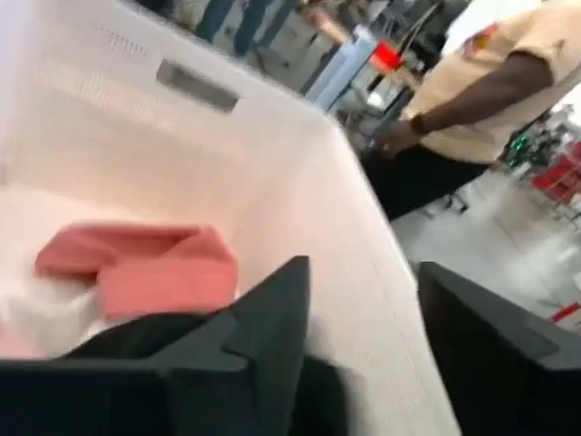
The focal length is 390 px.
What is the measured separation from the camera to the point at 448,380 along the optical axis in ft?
0.282

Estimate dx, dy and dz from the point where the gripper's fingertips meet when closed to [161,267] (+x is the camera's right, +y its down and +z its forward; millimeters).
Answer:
(-126, 23, 233)

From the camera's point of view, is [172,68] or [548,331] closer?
[548,331]

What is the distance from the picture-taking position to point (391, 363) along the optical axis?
29.1 centimetres

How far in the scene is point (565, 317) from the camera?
8.220 feet

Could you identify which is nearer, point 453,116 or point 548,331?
point 548,331

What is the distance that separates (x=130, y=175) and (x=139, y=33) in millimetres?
147

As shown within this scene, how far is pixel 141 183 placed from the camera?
0.440 m

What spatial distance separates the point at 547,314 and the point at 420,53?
107.96 inches

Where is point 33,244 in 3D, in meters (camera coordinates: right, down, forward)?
(-0.236, 0.024, 0.378)

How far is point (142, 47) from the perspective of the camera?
1.157 ft

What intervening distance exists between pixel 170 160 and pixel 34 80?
0.133m

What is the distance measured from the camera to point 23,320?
0.312 metres

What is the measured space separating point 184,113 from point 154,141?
0.144 ft

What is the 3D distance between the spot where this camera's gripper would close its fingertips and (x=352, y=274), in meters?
0.242

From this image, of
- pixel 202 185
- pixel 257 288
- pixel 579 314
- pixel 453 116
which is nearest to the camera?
pixel 257 288

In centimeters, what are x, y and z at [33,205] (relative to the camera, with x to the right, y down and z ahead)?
(-25.2, -1.3, 40.4)

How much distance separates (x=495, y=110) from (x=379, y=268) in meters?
0.895

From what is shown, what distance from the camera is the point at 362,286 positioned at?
333 millimetres

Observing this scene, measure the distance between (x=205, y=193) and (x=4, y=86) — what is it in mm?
208

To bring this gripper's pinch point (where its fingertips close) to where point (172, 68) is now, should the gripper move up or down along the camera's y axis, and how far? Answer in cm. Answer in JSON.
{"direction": "up", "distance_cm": 15.6}

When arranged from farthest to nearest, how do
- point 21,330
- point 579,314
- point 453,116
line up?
point 579,314, point 453,116, point 21,330

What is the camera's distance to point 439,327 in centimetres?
8.9

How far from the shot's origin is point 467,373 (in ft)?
0.250

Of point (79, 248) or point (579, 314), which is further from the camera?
point (579, 314)

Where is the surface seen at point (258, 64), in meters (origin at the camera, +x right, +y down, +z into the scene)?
(-0.250, -1.223, 3.164)

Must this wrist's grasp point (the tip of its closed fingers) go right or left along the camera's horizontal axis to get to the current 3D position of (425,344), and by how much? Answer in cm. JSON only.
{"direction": "right", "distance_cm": 7.7}
